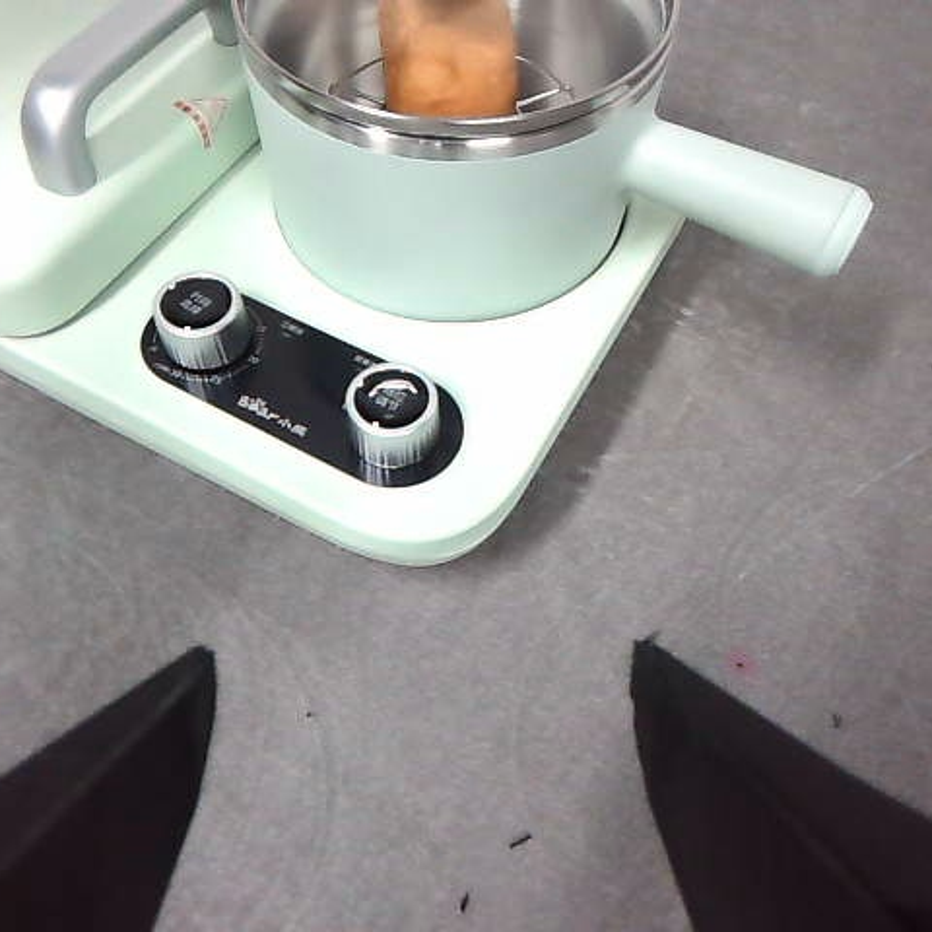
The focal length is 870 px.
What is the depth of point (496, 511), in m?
0.31
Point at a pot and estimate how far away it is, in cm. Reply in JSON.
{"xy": [428, 218], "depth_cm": 30.4}
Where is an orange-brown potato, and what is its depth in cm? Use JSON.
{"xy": [449, 49], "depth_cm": 31.2}
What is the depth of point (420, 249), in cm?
31.7
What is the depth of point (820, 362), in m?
0.41
